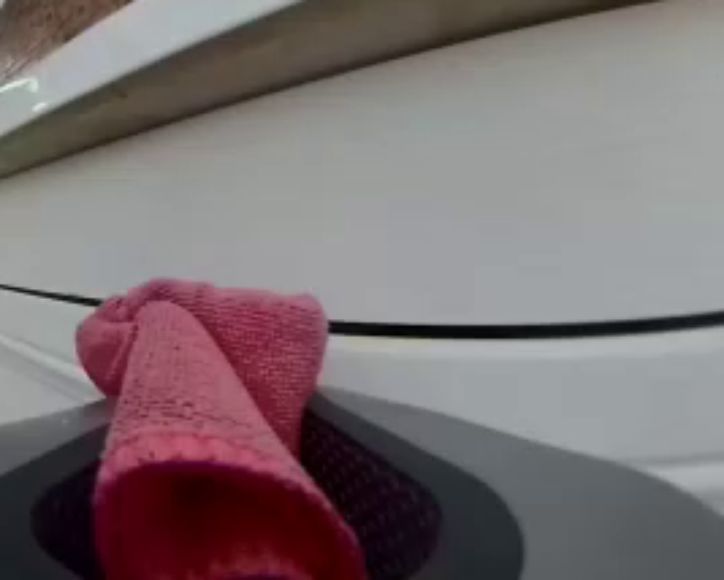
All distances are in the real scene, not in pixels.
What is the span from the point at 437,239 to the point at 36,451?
0.118 m

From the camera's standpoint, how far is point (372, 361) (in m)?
0.137

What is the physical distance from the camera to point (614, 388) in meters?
0.112

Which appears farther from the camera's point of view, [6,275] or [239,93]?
[6,275]

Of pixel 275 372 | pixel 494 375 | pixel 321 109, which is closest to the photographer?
pixel 275 372

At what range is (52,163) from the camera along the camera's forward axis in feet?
0.753

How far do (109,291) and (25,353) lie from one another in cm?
11.4

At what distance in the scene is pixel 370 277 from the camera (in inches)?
5.46

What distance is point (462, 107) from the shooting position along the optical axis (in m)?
0.127

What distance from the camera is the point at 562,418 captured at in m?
0.117

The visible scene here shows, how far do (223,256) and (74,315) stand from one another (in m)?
0.120

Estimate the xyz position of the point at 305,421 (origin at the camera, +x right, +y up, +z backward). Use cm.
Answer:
(-1.3, -3.4, -10.5)

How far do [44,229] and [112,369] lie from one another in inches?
7.88

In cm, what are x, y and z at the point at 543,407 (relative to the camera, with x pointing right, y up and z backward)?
(5.1, -3.4, -11.8)

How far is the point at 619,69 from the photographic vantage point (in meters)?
0.109

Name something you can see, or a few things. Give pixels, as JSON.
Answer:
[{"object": "pink cloth", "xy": [204, 483]}]

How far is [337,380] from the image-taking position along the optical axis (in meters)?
0.141

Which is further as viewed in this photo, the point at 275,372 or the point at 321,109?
the point at 321,109
